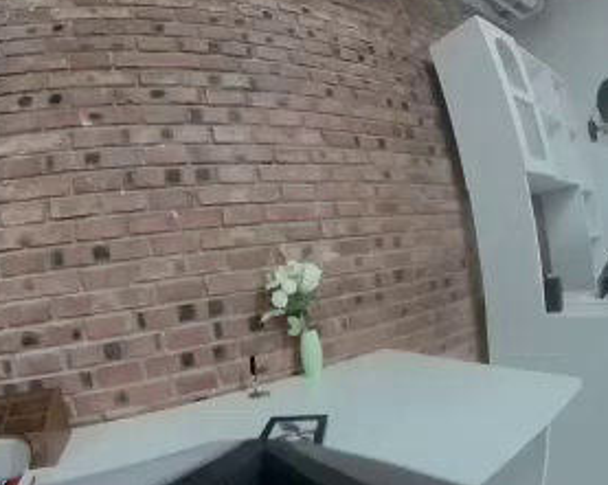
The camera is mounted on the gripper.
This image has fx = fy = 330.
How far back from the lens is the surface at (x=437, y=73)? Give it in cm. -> 131
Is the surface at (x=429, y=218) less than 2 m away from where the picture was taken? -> yes
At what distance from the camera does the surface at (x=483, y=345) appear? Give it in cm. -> 130
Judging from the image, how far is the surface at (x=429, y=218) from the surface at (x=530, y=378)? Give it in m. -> 0.74
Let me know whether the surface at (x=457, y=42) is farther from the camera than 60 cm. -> yes
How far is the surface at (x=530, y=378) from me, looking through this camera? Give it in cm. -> 58
